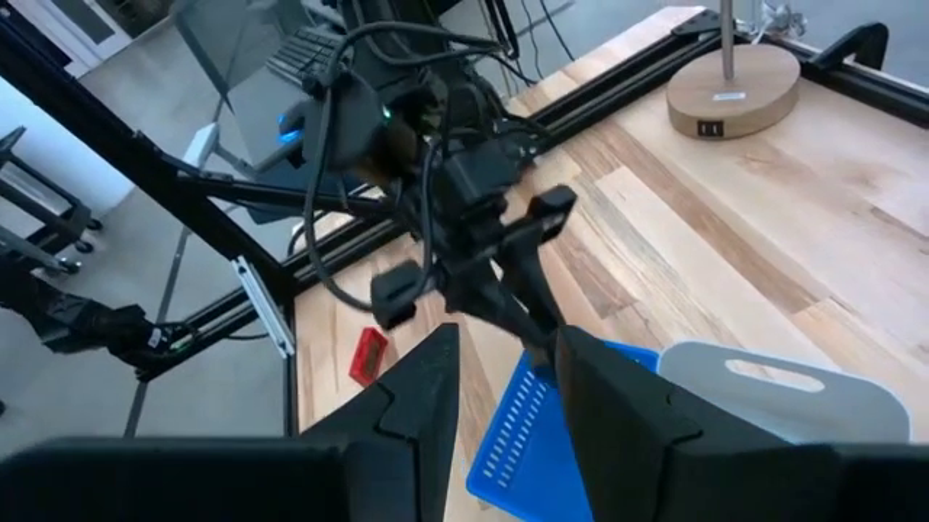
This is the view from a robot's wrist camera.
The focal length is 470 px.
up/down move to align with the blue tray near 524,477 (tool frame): down by 26.2 cm
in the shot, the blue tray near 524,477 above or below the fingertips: below
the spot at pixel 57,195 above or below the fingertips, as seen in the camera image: above
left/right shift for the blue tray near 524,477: right by 4.1 cm
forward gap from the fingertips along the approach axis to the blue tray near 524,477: 22.1 cm
